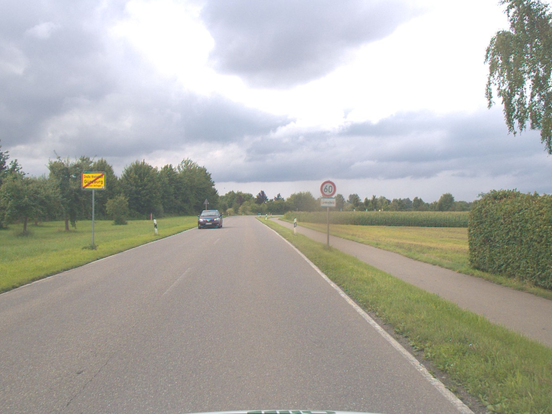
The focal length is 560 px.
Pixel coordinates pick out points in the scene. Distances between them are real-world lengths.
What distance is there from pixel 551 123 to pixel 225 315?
11070 millimetres

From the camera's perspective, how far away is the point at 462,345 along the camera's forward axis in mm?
6136

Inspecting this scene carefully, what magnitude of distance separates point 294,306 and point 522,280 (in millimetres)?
9424

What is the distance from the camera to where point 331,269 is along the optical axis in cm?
1314

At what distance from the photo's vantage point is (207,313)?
26.3ft

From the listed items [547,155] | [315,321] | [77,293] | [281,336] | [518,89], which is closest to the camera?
[281,336]

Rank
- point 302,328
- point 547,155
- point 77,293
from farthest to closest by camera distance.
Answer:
point 547,155, point 77,293, point 302,328

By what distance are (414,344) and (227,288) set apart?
181 inches

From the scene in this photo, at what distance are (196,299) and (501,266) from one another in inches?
442

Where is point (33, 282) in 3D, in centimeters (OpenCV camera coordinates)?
(-509, 152, 1160)

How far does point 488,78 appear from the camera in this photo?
1712cm

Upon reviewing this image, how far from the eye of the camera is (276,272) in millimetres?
13131

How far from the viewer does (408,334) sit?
6900 millimetres

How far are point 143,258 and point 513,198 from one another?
37.7 ft

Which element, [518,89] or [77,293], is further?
[518,89]

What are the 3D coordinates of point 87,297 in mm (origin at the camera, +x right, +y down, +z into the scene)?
(-3201, 1465, 9369)

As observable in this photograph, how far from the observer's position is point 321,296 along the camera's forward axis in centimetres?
970

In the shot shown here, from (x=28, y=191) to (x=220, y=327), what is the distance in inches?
1493

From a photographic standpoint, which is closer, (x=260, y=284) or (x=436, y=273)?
(x=260, y=284)

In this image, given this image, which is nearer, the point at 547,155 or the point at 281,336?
the point at 281,336

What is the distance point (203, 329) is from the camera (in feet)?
22.6

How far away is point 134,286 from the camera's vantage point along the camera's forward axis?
35.2 feet

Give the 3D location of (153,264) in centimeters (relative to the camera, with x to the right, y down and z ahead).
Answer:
(-331, 147, 1492)
